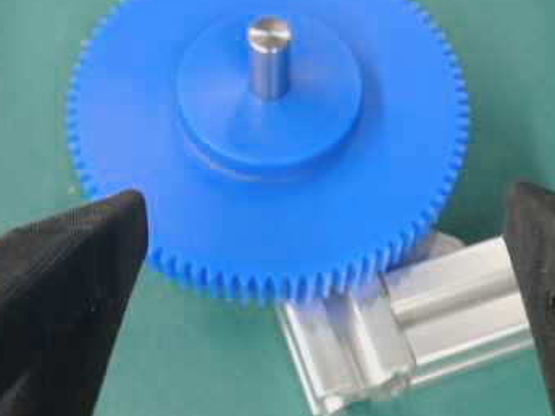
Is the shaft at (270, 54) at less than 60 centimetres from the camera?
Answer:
Yes.
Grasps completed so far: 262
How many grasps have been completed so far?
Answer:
So far, 262 grasps have been completed.
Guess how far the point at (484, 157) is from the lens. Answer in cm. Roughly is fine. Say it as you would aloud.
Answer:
Thirty-five centimetres.
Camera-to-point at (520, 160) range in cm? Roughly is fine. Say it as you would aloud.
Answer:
Thirty-five centimetres.
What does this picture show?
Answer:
A large blue plastic gear with a short metal shaft sits by some silvery metal profile pieces on a green surface, with dark gripper fingers at both sides.
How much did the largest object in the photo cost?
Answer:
The photo can't tell that.
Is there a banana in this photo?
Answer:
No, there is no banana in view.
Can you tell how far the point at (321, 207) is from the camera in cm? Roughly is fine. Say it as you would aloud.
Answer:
Twenty-nine centimetres.
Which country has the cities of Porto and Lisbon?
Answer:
Portugal
